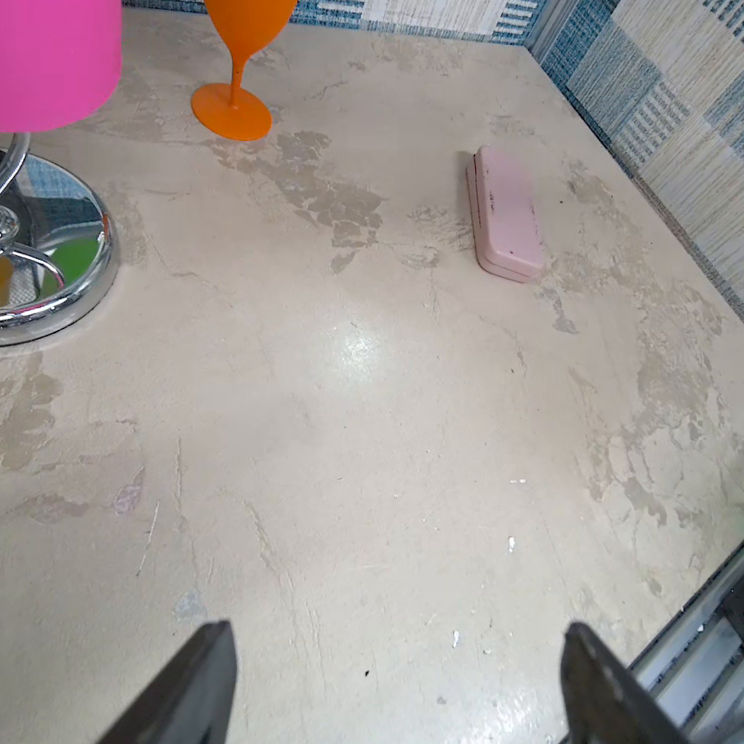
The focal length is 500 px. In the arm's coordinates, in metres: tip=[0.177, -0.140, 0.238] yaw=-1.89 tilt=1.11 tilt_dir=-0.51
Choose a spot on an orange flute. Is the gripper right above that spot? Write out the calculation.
Orange flute: pixel (248, 16)
Spot straight below the gripper: (247, 705)
Error right in the image ≈ -0.083 m
Error up in the image ≈ 0.412 m
Image right, in the arm's axes = (cos(yaw), sin(yaw)) = (cos(-1.89), sin(-1.89)) = (-0.314, -0.949)
Image up, in the arm's axes = (-sin(yaw), cos(yaw)) = (0.949, -0.314)
Move = error right * image right + error up * image up = -0.083 * (-0.314, -0.949) + 0.412 * (0.949, -0.314) = (0.417, -0.051) m
New position = tip + move = (0.177, -0.140) + (0.417, -0.051) = (0.594, -0.191) m
Distance to move = sqrt(0.417^2 + (-0.051)^2) = 0.420 m
Lined up (within 0.02 m)? 0.420 >= 0.02, so no
